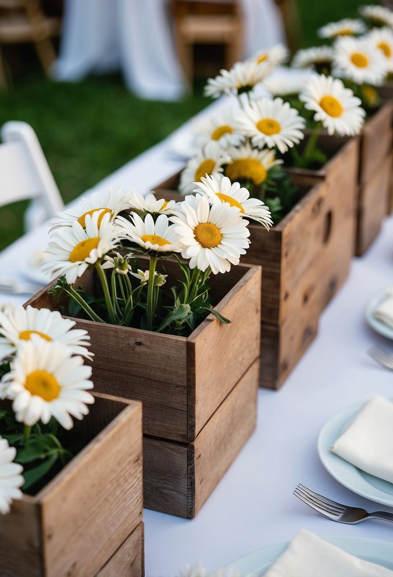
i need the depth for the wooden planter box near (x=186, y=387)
88.1 centimeters

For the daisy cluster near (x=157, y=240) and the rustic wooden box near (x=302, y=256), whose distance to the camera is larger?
the rustic wooden box

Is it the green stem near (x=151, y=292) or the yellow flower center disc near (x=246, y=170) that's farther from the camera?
the yellow flower center disc

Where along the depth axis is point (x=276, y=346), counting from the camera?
111.2 centimeters

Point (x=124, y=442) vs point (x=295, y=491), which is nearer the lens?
point (x=124, y=442)

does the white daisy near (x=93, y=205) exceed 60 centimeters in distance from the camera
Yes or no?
yes

